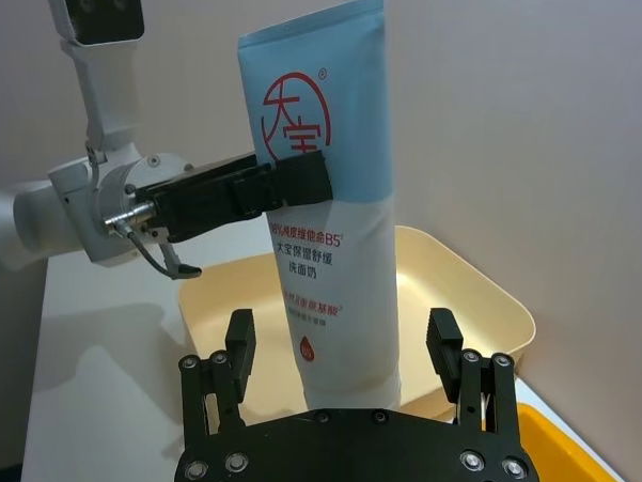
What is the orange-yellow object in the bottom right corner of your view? It looks like part of a bright orange-yellow plastic bin or tray, mostly cut off by the edge of the view.
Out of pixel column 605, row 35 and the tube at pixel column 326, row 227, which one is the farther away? Pixel column 605, row 35.
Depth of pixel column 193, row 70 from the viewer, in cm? About 64.9cm.
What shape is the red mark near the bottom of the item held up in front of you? It is shaped like a teardrop.
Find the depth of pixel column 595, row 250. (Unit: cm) About 38.9cm.
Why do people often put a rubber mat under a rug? It helps stop the rug from slipping on a smooth floor.
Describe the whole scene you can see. A white robot arm with a black gripper is holding up a blue and white tube with red Chinese lettering. Behind it, a cream-coloured bin sits on a white surface against a plain wall, with part of an orange-yellow container at the lower right. The black jaws of my own gripper are open at the bottom of the view.
